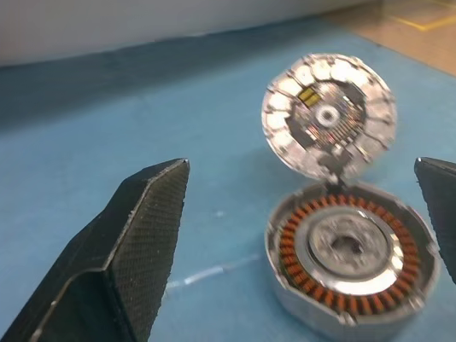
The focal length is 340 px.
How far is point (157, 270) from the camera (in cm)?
8.0
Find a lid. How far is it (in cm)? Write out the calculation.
Pixel: (329, 111)
Opposite edges: (287, 70), (370, 162)
Apparent span = sqrt((370 - 287)**2 + (162 - 70)**2) = 124 px
True span ~ 8.3 cm
Depth = focal length * true span / apparent span = 340 * 8.3 / 124 = 22.8 cm
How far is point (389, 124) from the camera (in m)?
0.21
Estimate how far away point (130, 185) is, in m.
0.08
